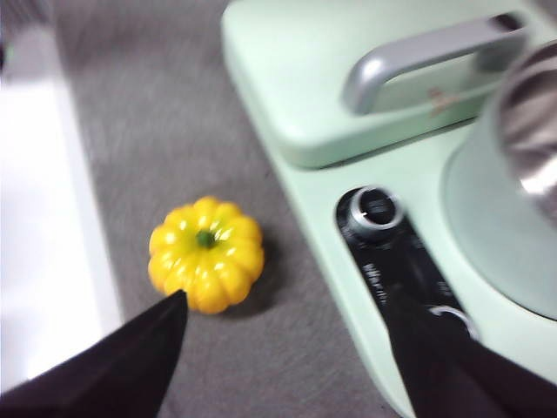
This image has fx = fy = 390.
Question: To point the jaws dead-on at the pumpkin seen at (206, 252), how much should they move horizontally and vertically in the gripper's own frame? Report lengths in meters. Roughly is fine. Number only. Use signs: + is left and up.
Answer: +0.05, -0.05

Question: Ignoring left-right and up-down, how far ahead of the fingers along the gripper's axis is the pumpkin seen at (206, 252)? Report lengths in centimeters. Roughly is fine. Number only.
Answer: 13

